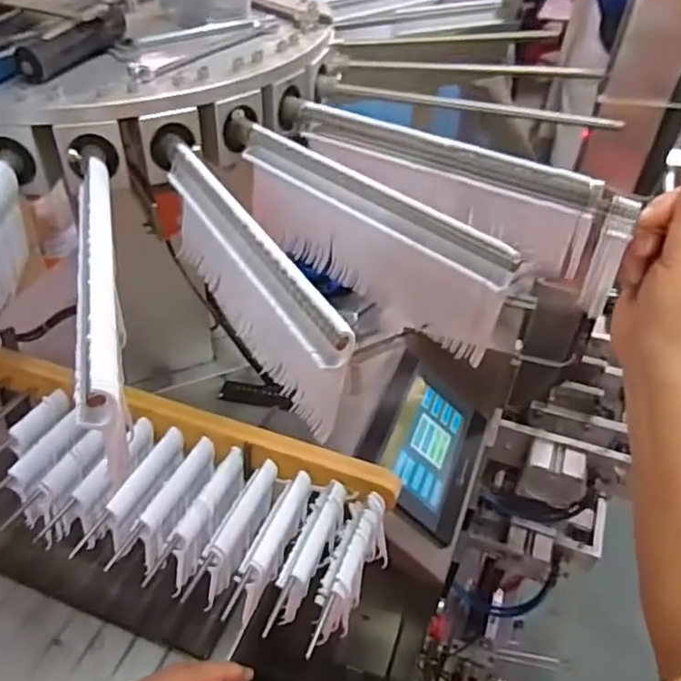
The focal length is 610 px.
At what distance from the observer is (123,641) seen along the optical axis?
18.07 inches

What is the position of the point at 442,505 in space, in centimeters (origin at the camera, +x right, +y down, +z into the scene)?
(11.2, 18.4, 65.9)

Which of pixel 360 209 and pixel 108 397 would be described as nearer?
pixel 108 397

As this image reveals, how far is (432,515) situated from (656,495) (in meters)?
0.282

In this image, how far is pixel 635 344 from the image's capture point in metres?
0.394

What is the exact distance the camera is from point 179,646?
1.472 feet

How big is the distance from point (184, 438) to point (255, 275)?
202mm

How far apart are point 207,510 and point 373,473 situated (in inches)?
4.85

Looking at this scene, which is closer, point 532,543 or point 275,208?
point 275,208

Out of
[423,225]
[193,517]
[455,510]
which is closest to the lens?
[423,225]

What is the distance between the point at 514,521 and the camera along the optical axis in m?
1.036

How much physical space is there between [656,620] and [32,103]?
0.505 meters

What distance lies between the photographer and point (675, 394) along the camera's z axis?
14.94 inches

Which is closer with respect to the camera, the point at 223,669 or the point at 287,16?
the point at 223,669

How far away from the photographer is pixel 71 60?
412 mm

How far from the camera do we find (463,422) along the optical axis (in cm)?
74.3

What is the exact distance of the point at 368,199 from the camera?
0.380 metres

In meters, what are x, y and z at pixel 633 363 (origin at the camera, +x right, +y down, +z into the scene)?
(0.183, 0.017, 0.396)

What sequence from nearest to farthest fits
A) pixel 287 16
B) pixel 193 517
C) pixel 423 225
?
pixel 423 225 < pixel 193 517 < pixel 287 16

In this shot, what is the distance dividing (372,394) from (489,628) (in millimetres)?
691

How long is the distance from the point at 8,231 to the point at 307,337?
0.226 metres

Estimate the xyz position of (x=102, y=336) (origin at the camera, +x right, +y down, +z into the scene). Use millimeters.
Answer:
(-105, -1, 261)

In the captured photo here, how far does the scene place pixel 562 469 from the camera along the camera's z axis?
2.696 ft
